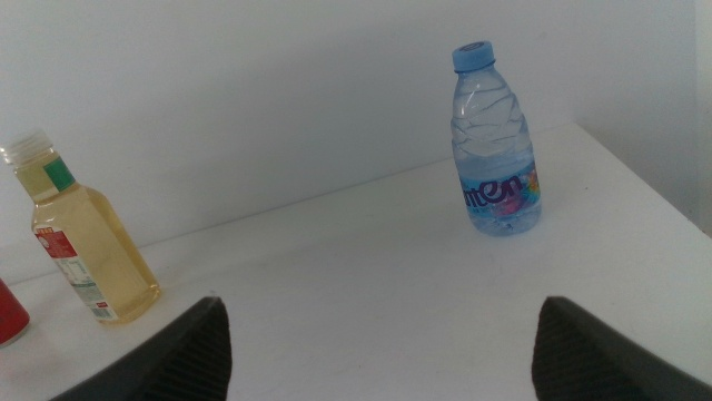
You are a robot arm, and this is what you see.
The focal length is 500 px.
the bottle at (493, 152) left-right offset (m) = 0.102 to the right
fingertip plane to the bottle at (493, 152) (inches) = 11.4
